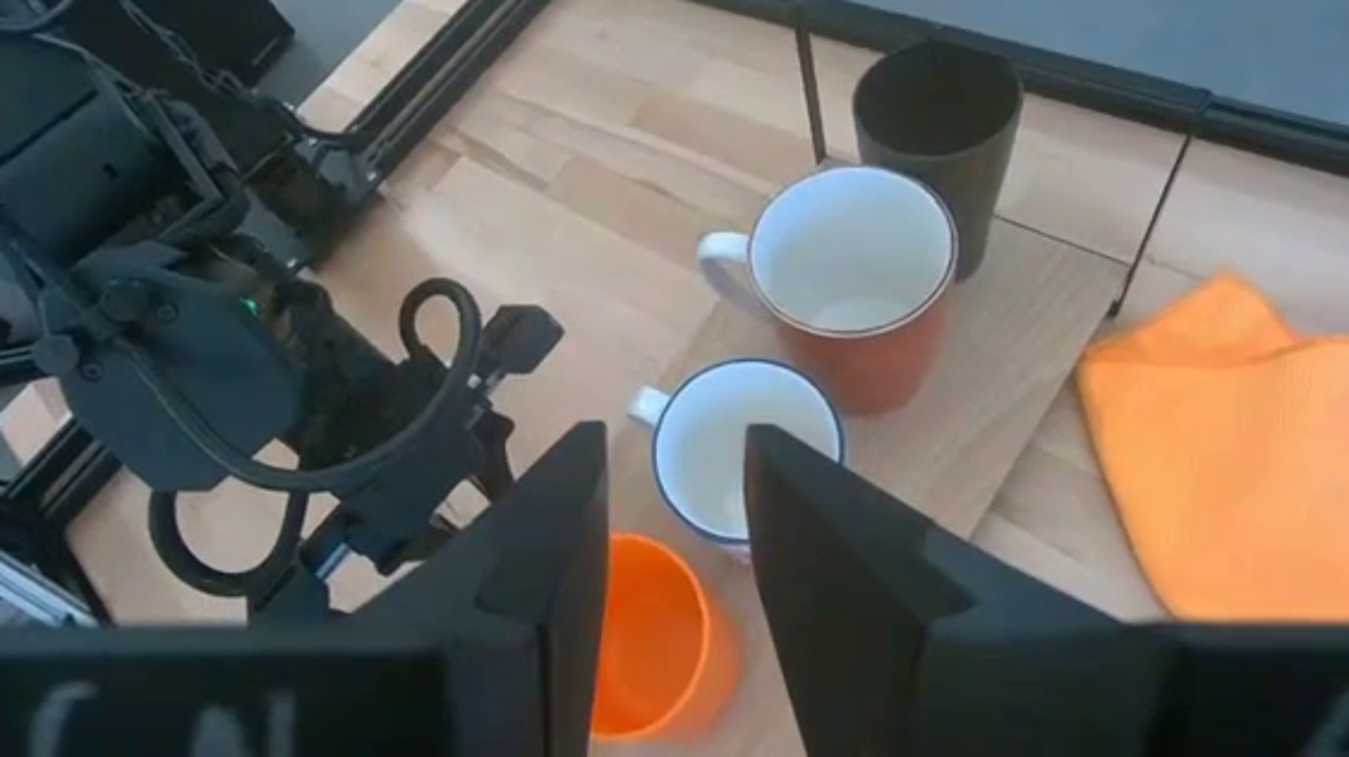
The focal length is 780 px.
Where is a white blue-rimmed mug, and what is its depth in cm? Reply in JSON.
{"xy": [741, 394], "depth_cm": 35.9}
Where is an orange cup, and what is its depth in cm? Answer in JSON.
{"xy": [672, 662], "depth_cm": 40.2}
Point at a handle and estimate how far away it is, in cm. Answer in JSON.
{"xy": [724, 245], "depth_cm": 40.9}
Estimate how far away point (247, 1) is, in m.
2.508
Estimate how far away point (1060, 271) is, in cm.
44.8
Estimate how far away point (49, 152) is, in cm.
26.2
